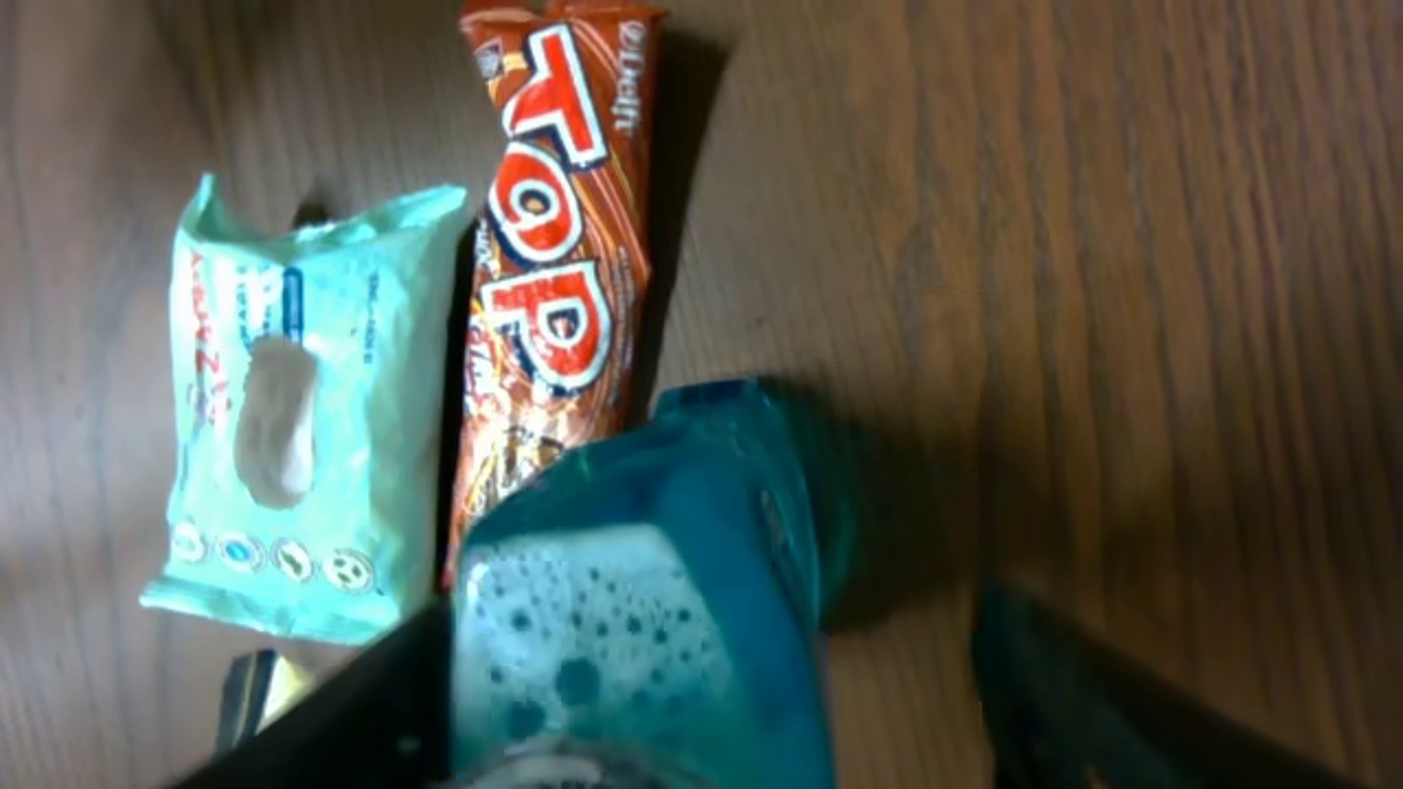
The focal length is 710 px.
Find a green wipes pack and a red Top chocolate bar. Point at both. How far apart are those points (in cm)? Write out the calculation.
Green wipes pack: pixel (297, 406), depth ≈ 17.4 cm
Red Top chocolate bar: pixel (557, 261), depth ≈ 17.9 cm
Offset in the image plane ≈ 7.3 cm
Depth offset = 17.9 − 17.4 = 0.5 cm
Straight-line distance = √(offset in the image plane² + depth offset²) = √(7.3² + 0.5²) = 7.3 cm
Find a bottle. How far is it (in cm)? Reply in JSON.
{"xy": [636, 592], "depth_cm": 7.1}
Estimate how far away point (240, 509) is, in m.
0.18
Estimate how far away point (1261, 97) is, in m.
0.17
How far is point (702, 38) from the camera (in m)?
0.19
